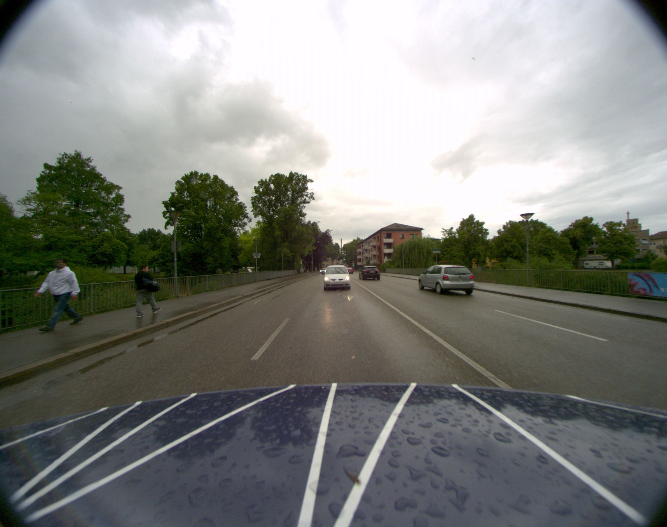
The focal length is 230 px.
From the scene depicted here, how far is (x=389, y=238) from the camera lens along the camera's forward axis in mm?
63493

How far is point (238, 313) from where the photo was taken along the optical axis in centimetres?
859

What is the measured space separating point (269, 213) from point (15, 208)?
41.8 meters

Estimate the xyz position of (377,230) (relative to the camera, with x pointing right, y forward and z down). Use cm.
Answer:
(1234, 6769, -1021)

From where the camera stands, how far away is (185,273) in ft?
149

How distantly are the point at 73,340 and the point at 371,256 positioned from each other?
250 feet

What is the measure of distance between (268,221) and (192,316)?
137ft

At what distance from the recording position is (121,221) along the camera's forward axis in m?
57.6

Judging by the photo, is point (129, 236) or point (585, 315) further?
point (129, 236)

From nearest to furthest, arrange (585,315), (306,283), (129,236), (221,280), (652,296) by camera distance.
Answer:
(585,315) → (652,296) → (221,280) → (306,283) → (129,236)

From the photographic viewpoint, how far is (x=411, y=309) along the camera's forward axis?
8345mm

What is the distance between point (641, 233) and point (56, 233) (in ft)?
453

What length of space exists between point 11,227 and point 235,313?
188 feet

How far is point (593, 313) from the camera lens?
7412 millimetres

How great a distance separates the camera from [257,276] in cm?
2331

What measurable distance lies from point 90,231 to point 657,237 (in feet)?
543

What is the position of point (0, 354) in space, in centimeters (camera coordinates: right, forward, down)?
(-647, 453, 170)

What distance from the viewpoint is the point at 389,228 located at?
6427 centimetres

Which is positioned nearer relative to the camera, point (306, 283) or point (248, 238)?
point (306, 283)

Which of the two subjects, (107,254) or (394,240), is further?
(394,240)

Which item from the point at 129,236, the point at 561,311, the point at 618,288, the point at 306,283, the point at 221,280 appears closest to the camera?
the point at 561,311

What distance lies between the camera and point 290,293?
45.9 ft

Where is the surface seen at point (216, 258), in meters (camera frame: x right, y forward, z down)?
(-21.76, 42.96, -1.37)
